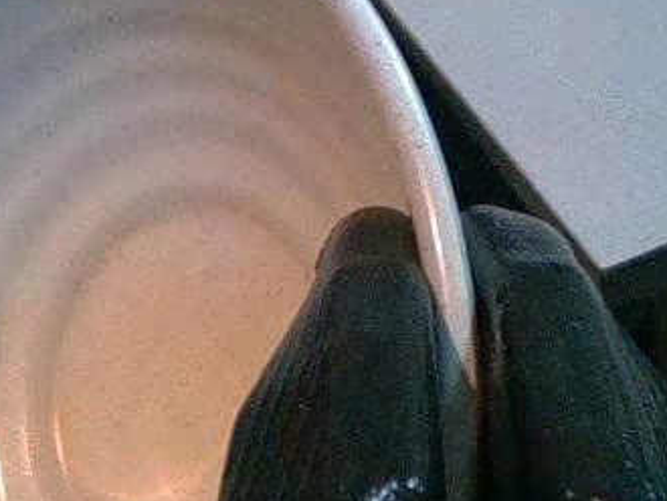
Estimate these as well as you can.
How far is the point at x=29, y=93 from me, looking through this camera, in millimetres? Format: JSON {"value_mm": 150}
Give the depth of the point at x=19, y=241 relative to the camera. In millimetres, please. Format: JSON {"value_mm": 160}
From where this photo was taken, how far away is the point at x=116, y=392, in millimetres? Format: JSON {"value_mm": 152}
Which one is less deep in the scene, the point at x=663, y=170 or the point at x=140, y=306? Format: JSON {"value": "point at x=140, y=306"}
